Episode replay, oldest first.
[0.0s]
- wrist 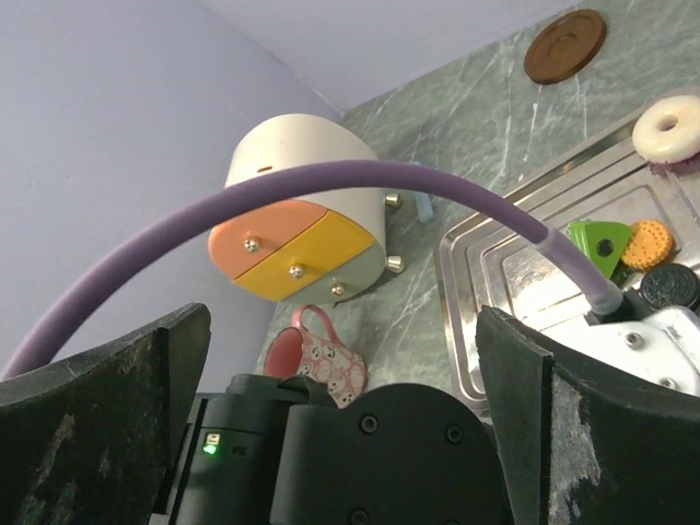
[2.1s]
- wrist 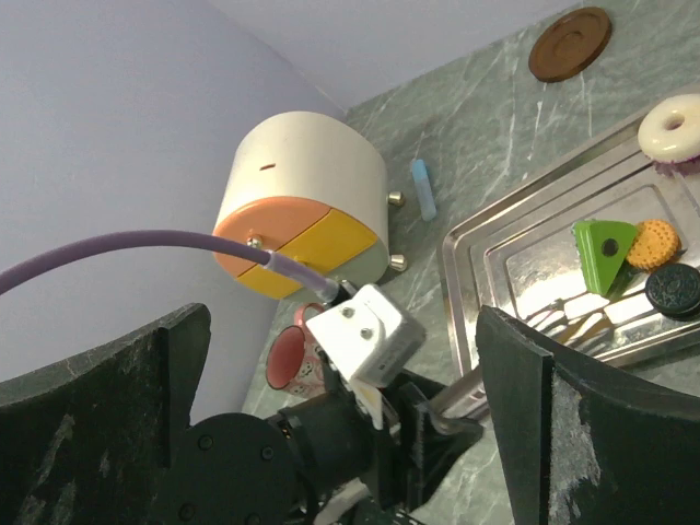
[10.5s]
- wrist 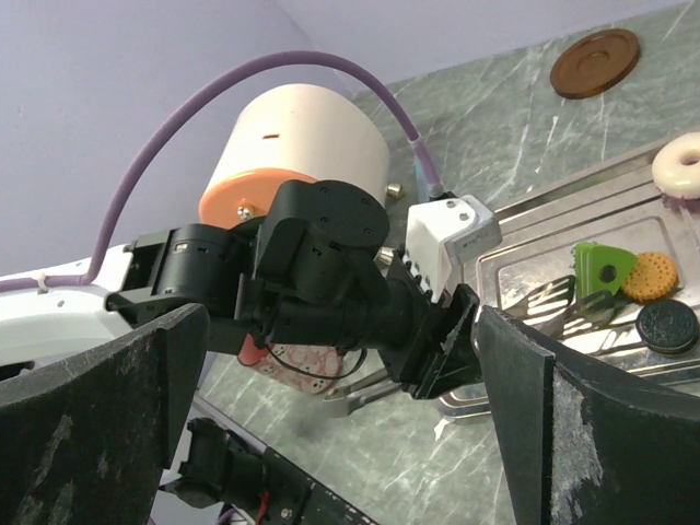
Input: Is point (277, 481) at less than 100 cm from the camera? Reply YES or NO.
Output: YES
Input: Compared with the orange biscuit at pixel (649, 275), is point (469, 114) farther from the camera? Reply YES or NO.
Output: YES
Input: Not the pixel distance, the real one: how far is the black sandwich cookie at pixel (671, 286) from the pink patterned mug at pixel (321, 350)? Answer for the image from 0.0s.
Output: 39.9 cm
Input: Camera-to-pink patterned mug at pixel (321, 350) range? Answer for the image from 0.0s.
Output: 62.7 cm
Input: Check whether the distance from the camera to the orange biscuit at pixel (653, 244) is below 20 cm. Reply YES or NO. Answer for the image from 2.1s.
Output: NO
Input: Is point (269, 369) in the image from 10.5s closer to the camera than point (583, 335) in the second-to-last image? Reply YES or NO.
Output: NO
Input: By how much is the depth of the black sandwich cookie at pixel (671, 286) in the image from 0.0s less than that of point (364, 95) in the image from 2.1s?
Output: 61.9 cm
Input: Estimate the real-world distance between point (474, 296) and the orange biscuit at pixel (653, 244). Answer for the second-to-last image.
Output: 20.7 cm
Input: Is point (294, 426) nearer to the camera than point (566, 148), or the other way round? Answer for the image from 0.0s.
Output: Point (294, 426)
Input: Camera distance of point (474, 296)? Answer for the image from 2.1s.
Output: 58.2 cm
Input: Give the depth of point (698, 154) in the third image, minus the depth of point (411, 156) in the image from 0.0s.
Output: -36.6 cm
